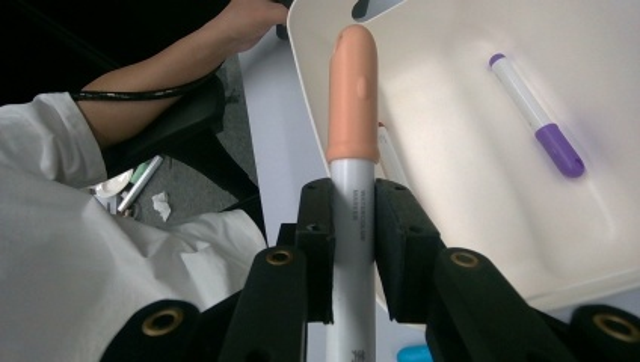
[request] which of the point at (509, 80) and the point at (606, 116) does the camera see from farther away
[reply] The point at (509, 80)
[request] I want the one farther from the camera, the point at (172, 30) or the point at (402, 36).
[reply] The point at (172, 30)
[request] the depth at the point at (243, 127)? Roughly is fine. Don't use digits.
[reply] One thousand three hundred ninety-one millimetres
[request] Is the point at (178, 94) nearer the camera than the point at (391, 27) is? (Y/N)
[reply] N
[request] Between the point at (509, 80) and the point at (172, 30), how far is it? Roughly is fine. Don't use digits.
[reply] One thousand three hundred four millimetres
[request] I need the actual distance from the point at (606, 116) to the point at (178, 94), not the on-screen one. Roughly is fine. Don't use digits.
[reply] Four hundred fifty-two millimetres
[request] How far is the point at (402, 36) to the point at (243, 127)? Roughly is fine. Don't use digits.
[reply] One thousand one hundred forty-nine millimetres
